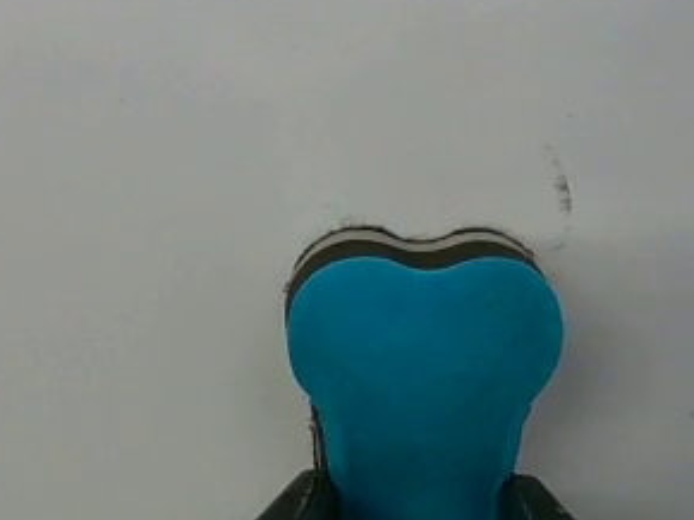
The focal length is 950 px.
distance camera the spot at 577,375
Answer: About 20.6 cm.
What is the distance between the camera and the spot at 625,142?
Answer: About 21.8 cm.
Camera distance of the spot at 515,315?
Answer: About 12.8 cm.
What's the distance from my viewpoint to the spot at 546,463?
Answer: About 20.3 cm.
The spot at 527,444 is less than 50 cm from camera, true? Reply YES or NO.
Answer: YES.
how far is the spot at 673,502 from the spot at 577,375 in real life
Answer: About 3.4 cm.
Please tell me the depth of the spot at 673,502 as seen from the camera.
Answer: About 19.3 cm.
